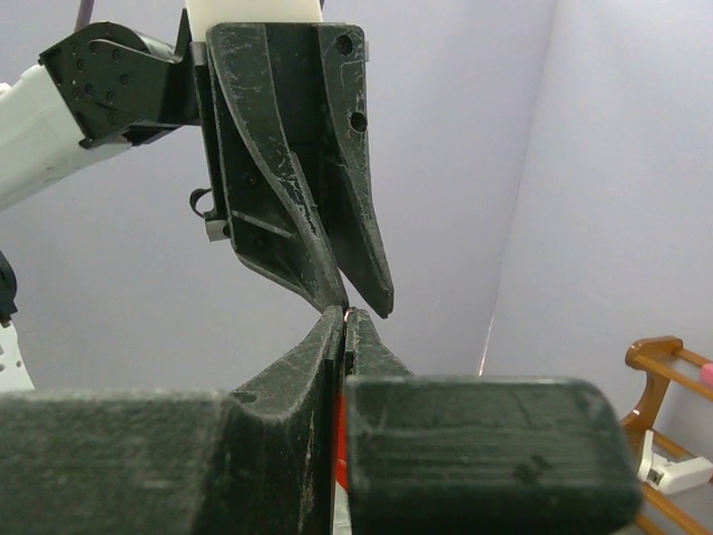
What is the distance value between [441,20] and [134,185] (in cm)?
55.0

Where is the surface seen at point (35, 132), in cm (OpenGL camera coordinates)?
(-20.9, 8.4, -27.5)

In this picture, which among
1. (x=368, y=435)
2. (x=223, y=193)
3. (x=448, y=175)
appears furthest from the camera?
(x=448, y=175)

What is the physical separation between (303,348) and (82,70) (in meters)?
0.253

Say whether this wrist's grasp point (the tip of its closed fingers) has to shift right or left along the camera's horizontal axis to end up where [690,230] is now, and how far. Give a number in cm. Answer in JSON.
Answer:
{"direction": "right", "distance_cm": 46.4}

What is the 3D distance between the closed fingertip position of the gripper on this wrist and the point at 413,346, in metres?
0.789

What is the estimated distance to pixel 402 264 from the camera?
840 mm

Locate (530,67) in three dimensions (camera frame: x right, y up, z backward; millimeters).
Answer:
(313, 371, -819)

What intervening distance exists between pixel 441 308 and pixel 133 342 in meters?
0.574

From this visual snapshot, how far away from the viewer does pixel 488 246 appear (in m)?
0.914

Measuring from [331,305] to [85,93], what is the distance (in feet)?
0.721

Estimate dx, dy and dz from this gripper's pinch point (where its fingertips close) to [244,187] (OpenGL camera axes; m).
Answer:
(-0.050, 0.051, -0.045)

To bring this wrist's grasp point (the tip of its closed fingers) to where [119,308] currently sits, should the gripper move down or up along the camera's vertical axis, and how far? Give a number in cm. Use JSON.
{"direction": "down", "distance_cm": 4.9}

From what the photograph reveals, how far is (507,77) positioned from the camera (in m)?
0.806

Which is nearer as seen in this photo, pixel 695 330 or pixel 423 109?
pixel 695 330

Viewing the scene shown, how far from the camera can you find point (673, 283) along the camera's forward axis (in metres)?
0.636

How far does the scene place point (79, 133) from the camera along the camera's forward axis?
27.4 centimetres

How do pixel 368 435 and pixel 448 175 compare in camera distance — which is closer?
pixel 368 435

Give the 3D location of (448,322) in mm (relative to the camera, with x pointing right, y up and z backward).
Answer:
(178, -124, -936)

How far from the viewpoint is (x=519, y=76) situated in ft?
2.677

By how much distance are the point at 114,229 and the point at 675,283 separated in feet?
2.671

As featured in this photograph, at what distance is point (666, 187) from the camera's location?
0.639 meters

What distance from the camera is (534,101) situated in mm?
847

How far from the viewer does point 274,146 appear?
169 mm

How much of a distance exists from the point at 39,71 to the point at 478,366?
0.954 m

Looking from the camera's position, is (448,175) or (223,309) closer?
(223,309)

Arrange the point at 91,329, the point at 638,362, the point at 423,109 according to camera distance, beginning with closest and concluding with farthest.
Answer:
the point at 638,362, the point at 91,329, the point at 423,109
